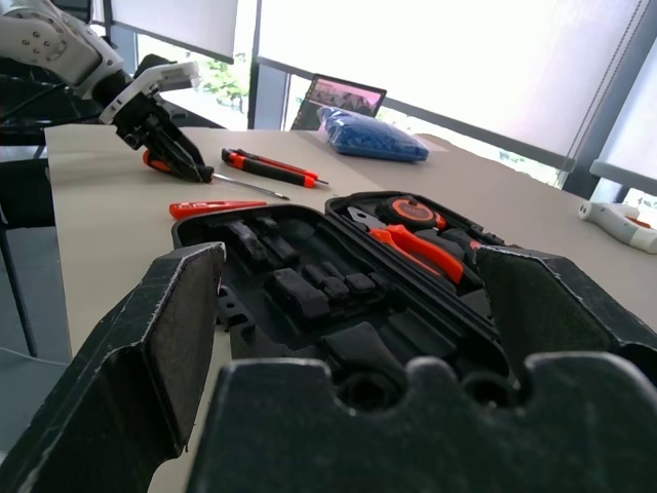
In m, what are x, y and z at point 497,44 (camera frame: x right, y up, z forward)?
(0.387, 0.443, 0.897)

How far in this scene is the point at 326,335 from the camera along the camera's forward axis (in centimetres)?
26.2

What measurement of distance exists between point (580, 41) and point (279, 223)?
0.770 meters

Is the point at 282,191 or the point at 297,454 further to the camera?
the point at 282,191

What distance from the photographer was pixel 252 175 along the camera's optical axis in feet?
1.727

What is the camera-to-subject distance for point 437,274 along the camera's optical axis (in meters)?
0.312

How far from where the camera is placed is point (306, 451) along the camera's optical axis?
1.66 inches

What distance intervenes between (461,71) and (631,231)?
609mm

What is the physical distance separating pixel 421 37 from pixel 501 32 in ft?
0.712

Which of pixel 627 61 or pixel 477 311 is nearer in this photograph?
pixel 477 311

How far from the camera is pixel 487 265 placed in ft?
0.316

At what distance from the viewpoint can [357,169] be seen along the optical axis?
63.5 cm

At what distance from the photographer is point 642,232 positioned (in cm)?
51.5

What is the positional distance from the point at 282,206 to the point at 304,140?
39.6 centimetres

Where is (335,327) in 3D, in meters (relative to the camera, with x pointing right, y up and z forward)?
(0.008, -0.056, 0.271)

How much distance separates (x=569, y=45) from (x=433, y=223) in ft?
2.142

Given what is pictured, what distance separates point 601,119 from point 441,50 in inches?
15.91

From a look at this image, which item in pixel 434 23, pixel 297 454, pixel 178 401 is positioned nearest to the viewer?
pixel 297 454

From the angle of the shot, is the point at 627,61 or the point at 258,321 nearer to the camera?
the point at 258,321

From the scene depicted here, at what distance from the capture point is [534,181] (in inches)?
29.70

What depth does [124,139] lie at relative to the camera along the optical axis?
437mm

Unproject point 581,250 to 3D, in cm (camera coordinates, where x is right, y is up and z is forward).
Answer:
(31.4, -0.8, 49.0)

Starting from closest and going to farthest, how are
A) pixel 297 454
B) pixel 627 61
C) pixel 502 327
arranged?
1. pixel 297 454
2. pixel 502 327
3. pixel 627 61
